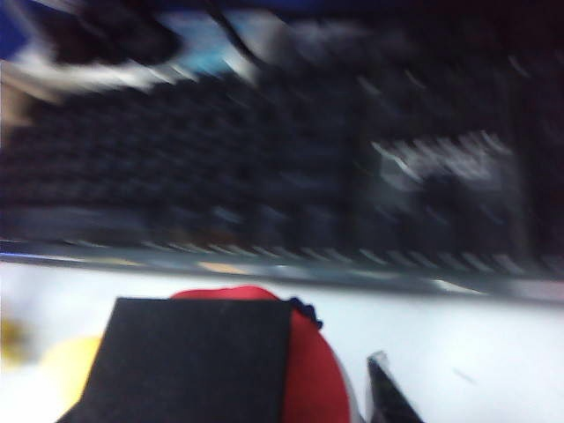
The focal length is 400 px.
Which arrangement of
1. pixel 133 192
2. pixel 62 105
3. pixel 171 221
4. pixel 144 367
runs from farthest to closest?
pixel 62 105
pixel 133 192
pixel 171 221
pixel 144 367

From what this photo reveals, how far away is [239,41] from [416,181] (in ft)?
0.496

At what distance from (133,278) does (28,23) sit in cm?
24.4

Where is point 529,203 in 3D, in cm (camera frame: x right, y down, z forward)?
(9.4, -0.3, 15.6)

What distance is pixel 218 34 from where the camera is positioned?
28.1cm

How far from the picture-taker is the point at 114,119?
272 mm

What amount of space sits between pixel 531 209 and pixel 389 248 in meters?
0.055

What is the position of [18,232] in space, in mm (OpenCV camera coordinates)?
(-169, 14, 253)

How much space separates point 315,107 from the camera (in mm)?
220

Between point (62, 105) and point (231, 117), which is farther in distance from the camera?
point (62, 105)

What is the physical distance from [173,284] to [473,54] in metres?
0.203

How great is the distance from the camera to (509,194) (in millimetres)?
160

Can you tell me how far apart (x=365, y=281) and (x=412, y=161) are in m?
0.059

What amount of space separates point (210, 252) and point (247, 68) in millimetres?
126

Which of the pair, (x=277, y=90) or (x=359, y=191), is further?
(x=277, y=90)

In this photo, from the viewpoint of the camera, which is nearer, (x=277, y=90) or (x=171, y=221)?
(x=171, y=221)

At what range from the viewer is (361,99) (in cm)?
21.4

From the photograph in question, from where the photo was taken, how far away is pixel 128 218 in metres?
0.217

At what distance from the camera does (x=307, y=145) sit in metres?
0.205

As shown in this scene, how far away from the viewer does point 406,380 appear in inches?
6.47

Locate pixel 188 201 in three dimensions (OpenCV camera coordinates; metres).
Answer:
(-0.051, -0.005, 0.207)

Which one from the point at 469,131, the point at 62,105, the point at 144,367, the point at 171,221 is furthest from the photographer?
the point at 62,105

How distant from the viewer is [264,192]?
0.194 m
